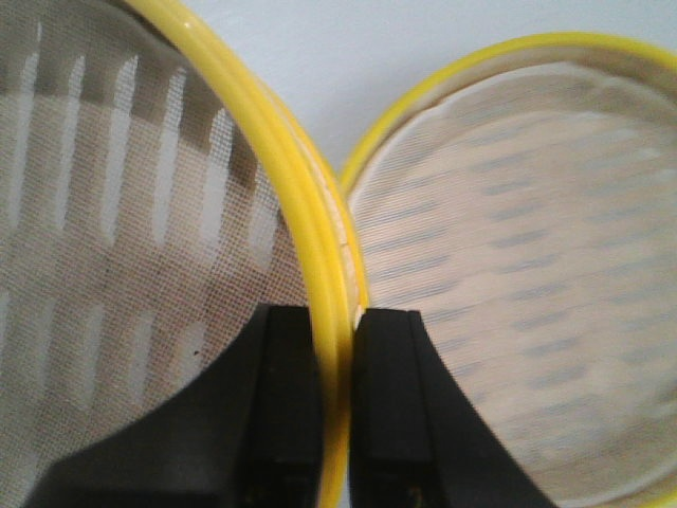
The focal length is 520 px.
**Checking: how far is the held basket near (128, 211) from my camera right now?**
15.5 cm

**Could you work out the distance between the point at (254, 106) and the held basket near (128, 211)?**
6.9 cm

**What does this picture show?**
It shows a close view of two round, yellow-rimmed, slotted objects, with a black gripper at the rim of the nearer one.

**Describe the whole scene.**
Black gripper fingers are at the bottom, on either side of the yellow rim of a round, basket-like object with a brownish, slotted surface. A second round object with a yellow rim and a paler slotted surface is on the right, out of focus. The background behind them is a plain, pale surface.

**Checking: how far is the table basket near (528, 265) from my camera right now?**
26.0 cm

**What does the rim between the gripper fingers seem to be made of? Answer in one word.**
Plastic

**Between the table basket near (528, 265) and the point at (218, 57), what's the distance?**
20.0 cm

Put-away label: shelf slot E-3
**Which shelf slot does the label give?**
The label gives shelf slot E-3.

